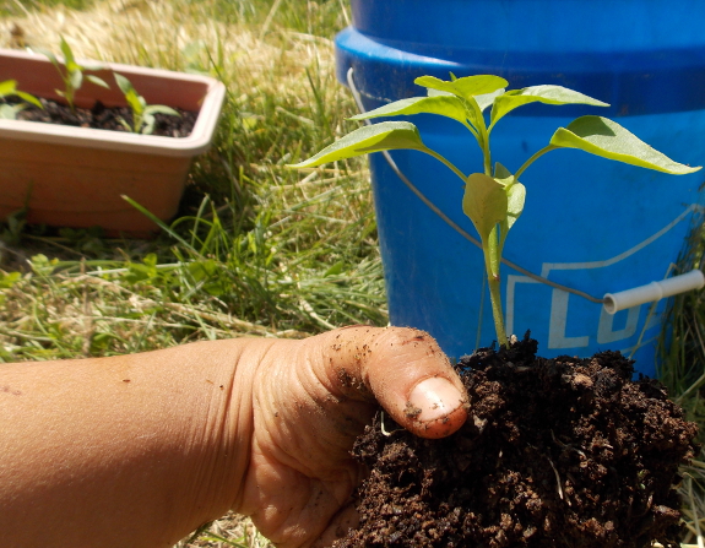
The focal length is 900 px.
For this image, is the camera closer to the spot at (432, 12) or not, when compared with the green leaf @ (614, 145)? no
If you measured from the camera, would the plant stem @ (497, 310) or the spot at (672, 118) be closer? the plant stem @ (497, 310)
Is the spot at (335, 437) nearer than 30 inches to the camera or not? yes
